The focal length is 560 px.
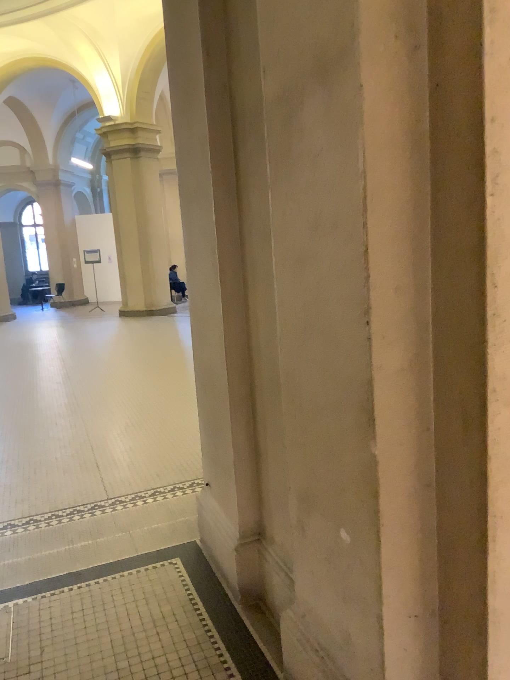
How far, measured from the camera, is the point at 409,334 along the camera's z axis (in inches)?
53.4

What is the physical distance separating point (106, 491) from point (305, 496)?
224cm

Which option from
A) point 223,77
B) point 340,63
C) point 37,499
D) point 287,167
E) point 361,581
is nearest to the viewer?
point 340,63

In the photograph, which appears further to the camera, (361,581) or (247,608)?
(247,608)

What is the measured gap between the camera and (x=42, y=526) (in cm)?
319

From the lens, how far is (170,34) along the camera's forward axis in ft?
7.89

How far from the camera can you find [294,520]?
6.18ft

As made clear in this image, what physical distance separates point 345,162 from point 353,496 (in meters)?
0.85

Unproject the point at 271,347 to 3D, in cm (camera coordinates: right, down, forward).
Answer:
(6, 6, 215)

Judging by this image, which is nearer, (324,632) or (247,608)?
(324,632)

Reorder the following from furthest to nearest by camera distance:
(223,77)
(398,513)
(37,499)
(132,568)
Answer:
(37,499) > (132,568) > (223,77) > (398,513)

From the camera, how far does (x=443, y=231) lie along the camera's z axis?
1.27m

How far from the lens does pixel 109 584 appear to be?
261cm

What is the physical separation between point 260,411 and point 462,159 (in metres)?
1.36

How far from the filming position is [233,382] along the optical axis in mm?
2354

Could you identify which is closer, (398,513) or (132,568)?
(398,513)

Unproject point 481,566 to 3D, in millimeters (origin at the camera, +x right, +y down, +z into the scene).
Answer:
(521, 536, 1298)

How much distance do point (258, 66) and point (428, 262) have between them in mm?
894

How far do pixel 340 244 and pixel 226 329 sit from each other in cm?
102

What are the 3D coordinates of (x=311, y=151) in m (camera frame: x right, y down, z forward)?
(0.15, -0.47, 1.46)

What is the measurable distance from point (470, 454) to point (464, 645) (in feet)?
1.63

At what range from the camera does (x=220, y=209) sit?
228 cm

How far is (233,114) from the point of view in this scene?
2.19m
